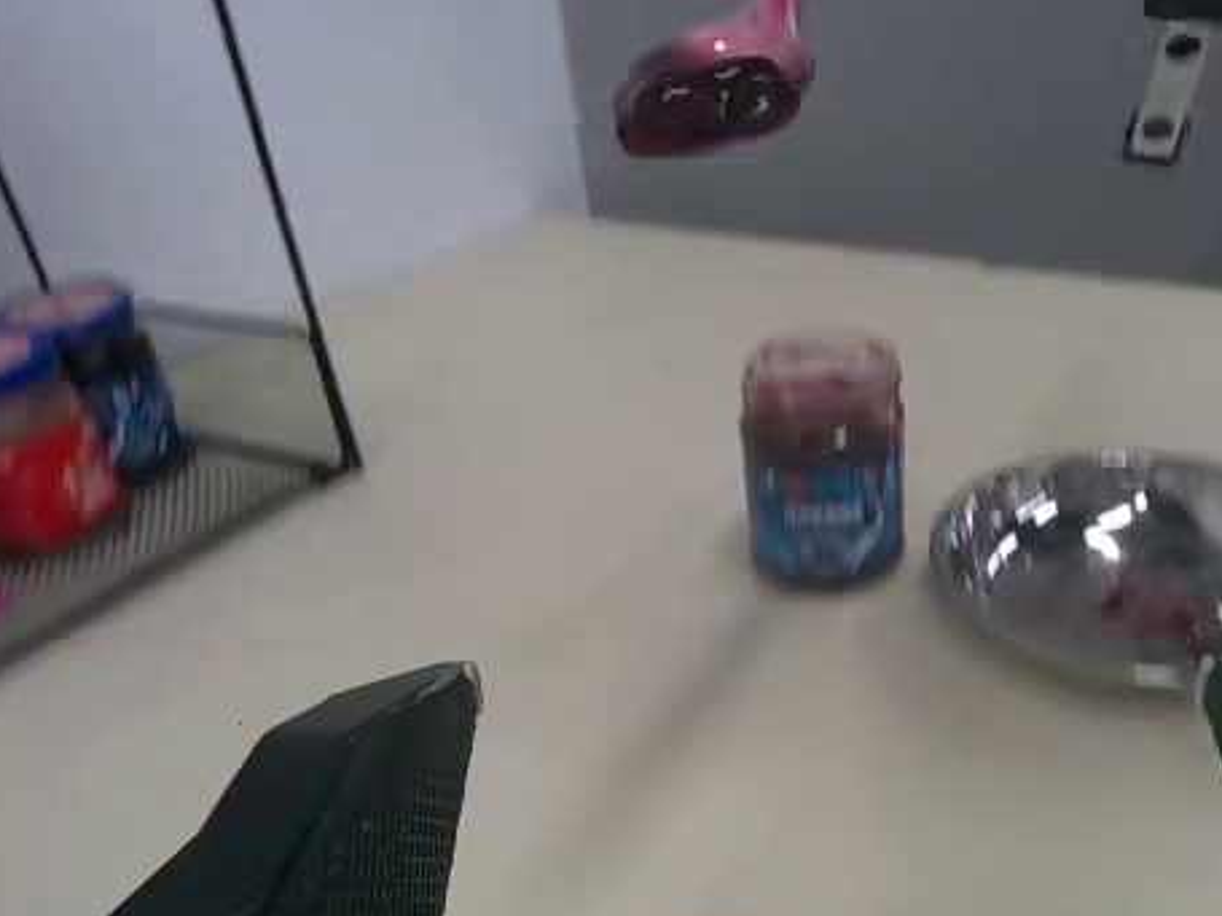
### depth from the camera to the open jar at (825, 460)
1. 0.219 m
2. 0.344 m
2. 0.344 m

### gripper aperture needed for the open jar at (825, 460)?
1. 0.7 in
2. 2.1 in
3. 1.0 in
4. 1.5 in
2. 2.1 in

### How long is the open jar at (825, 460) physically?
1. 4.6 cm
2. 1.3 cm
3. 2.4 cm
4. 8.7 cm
4. 8.7 cm

